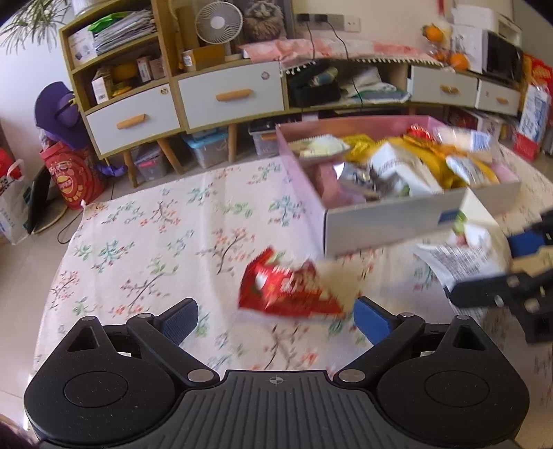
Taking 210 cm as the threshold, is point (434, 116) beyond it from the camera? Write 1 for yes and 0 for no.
0
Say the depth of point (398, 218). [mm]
183
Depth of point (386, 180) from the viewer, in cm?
20.0
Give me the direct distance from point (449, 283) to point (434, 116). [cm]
152.1
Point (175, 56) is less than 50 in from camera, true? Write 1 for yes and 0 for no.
1
